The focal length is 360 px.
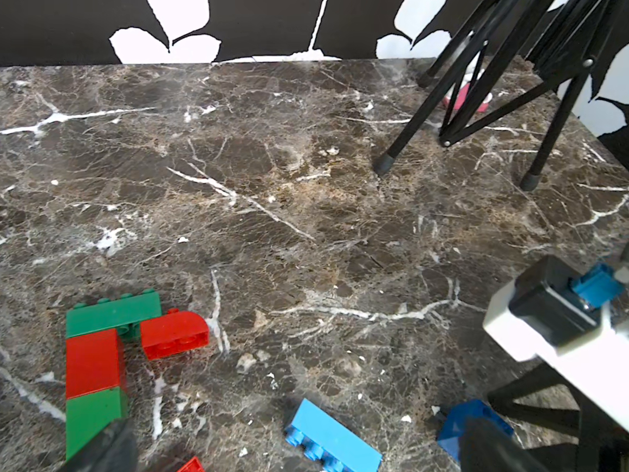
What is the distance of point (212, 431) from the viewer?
0.874ft

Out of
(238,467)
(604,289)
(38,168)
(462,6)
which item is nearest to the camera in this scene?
(604,289)

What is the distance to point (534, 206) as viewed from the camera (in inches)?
19.02

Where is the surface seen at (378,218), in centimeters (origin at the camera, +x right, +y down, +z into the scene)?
(7.0, -1.9, 40.9)

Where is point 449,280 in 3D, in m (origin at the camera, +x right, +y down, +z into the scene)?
(0.139, 0.042, 0.389)

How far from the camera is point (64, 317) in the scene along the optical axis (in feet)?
0.92

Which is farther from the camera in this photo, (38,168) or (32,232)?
(38,168)

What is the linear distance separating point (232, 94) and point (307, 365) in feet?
1.07

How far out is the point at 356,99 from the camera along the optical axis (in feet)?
1.69

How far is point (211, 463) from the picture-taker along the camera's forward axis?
0.26 m

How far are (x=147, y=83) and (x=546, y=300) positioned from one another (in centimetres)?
45.3

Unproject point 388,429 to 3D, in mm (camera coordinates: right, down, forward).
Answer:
(58, 144, 299)

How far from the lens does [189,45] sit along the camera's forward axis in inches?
19.12

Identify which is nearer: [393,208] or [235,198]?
[235,198]

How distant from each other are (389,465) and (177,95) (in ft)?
1.38

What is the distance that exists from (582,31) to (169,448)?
839 millimetres

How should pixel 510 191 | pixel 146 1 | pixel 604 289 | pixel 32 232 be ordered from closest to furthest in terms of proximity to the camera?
pixel 604 289
pixel 32 232
pixel 146 1
pixel 510 191

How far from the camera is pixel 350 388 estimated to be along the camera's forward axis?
0.31m

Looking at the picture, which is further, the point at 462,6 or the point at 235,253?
the point at 462,6

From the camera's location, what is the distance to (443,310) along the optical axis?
1.210 ft

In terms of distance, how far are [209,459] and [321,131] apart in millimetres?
350

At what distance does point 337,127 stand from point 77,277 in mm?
332

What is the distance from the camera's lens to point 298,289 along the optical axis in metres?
0.34
